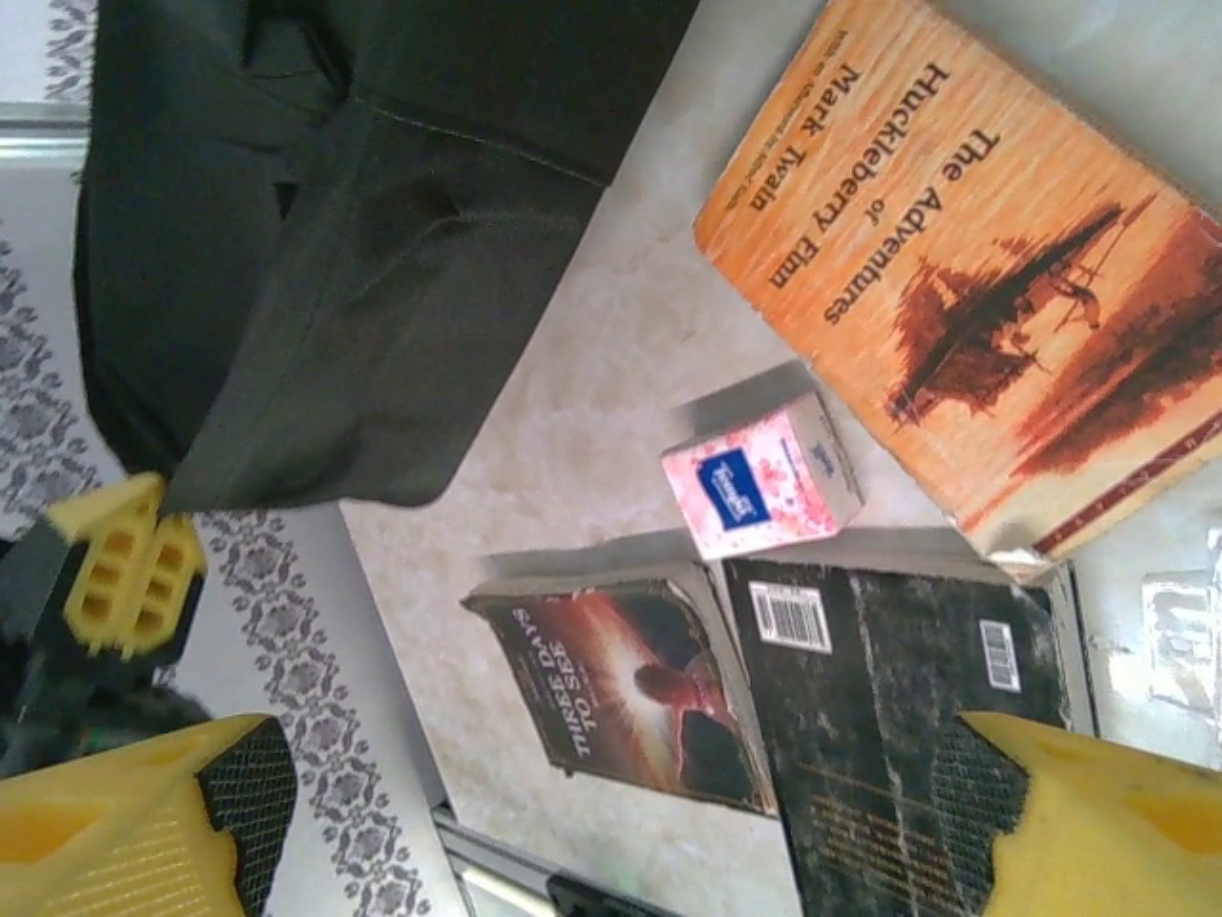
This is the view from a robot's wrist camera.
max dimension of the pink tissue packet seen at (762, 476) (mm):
76
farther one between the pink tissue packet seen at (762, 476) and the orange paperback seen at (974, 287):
pink tissue packet
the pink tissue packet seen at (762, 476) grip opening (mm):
52
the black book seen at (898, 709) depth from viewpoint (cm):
30.2
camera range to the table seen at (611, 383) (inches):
15.4
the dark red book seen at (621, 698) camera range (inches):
17.6
